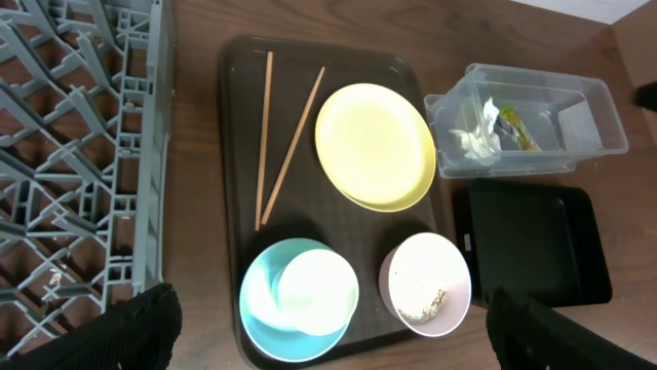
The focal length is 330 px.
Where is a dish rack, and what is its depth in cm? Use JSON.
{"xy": [58, 288], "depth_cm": 30.4}
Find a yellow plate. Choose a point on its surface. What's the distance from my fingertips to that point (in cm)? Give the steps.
Where the fingertips would meet: pixel (327, 303), depth ~ 9.5 cm
Yellow plate: pixel (373, 135), depth ~ 48.1 cm
Ahead = object depth - fingertip depth = 48.1 - 9.5 = 38.6 cm
Right of the fingertips ~ 6.1 cm
Down from the fingertips ~ -10.6 cm
Distance = sqrt(ahead**2 + right**2 + down**2) = sqrt(38.6**2 + 6.1**2 + (-10.6)**2) = 40.5 cm
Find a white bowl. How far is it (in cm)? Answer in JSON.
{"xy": [423, 267], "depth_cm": 43.8}
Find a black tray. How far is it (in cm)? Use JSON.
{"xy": [315, 215], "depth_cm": 41.9}
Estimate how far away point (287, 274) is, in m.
0.308
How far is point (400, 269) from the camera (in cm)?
43.0
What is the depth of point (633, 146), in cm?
73.6
